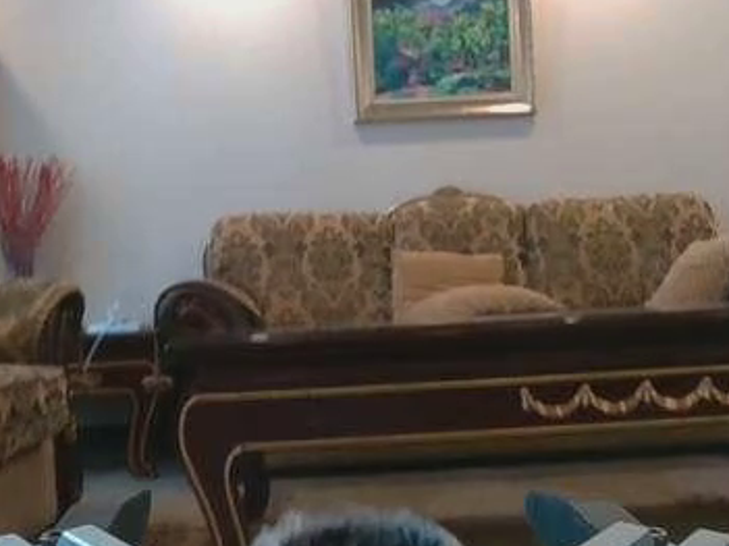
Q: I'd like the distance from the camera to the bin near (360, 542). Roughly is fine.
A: 1.1 m.
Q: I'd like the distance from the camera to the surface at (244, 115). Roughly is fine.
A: 3.7 m.
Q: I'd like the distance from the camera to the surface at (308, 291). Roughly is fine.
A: 3.4 m.
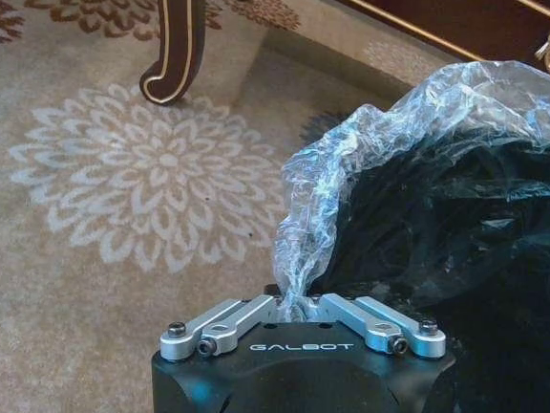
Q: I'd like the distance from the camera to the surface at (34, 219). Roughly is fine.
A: 0.5 m.
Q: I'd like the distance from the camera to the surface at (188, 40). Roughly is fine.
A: 0.7 m.
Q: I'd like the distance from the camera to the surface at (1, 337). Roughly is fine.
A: 0.4 m.
